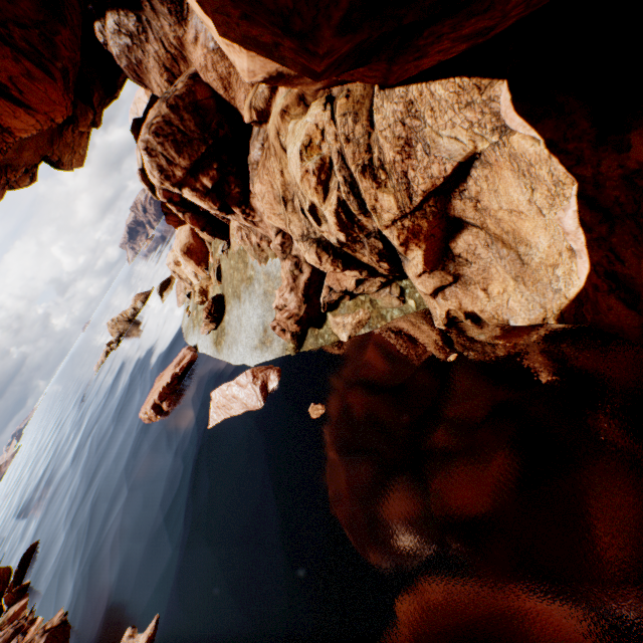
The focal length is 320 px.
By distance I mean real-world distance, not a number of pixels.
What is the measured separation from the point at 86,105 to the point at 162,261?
133 feet

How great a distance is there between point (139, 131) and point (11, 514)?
57794 millimetres

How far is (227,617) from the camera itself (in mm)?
6891

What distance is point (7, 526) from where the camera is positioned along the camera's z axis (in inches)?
1661

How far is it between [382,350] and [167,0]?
791 cm

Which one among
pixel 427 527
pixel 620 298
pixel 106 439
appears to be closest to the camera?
pixel 620 298

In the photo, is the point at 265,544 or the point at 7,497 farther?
the point at 7,497

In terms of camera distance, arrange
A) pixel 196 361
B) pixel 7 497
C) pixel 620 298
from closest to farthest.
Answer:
1. pixel 620 298
2. pixel 196 361
3. pixel 7 497

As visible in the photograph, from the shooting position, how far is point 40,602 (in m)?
16.9

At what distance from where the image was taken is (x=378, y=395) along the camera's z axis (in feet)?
22.0

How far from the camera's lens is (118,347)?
44.7m

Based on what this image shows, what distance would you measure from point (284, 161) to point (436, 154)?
8.86 ft

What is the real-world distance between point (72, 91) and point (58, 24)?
242 cm

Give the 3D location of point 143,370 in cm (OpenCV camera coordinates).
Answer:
(-1407, 384, 2536)

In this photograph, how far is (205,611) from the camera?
294 inches

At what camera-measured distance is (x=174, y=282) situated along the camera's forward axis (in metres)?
34.7

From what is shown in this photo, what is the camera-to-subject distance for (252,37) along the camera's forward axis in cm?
213

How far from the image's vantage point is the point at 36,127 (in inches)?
580

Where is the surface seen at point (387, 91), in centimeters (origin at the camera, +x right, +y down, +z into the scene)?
(89, -309, 432)

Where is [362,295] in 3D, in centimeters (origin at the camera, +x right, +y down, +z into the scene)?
(100, -63, 788)

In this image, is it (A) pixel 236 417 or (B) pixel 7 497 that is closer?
(A) pixel 236 417

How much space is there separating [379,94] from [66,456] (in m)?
43.2

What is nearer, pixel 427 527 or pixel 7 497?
pixel 427 527
